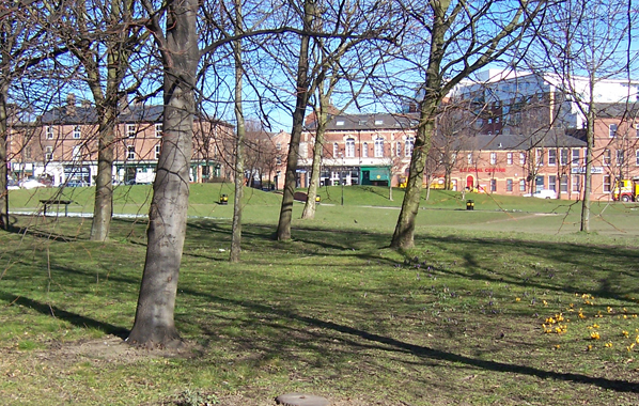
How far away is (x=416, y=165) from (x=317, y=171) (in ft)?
48.5

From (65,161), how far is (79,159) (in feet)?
0.44

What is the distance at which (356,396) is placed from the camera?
22.0 feet

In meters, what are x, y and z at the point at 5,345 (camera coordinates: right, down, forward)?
(-3.49, 1.59, 7.99)

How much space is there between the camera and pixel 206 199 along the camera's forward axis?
4713cm

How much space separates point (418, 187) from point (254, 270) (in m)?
4.59

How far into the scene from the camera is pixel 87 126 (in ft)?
21.1

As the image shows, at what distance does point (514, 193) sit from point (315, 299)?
229ft

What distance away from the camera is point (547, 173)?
75215 millimetres

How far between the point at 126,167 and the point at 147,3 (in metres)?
1.63

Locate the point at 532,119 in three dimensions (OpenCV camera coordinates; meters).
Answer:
(2.65, -1.05, 9.26)

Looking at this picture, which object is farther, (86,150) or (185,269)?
(185,269)

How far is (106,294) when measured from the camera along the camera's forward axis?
10924mm

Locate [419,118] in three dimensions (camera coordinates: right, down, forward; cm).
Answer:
(104, -89, 771)

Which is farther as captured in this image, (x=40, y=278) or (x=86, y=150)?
(x=40, y=278)

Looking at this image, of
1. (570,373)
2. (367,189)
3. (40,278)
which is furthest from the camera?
(367,189)

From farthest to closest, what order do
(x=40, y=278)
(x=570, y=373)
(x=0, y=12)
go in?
(x=40, y=278)
(x=570, y=373)
(x=0, y=12)

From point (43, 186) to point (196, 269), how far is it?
25.3ft

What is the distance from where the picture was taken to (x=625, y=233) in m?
25.5

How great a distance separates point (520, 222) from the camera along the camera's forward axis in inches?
1332

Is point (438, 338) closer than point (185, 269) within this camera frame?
Yes

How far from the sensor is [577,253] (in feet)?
57.1

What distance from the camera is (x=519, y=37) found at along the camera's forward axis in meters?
6.45
